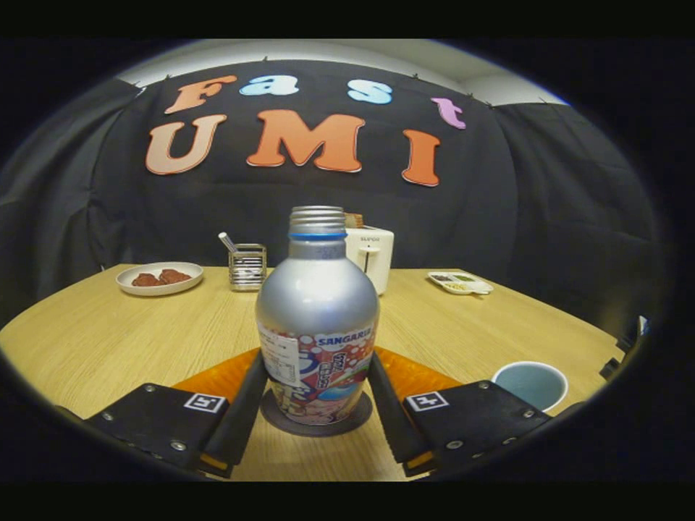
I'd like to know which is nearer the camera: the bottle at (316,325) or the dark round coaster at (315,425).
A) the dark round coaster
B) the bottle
B) the bottle
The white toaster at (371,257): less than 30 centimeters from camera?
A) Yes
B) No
B) No
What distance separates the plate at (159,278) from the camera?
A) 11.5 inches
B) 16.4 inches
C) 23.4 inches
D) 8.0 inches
B) 16.4 inches
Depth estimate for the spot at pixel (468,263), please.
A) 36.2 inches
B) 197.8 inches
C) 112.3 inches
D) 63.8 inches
A) 36.2 inches
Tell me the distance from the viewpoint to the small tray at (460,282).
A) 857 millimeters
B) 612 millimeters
B) 612 millimeters
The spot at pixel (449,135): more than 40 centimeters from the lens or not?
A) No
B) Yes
B) Yes
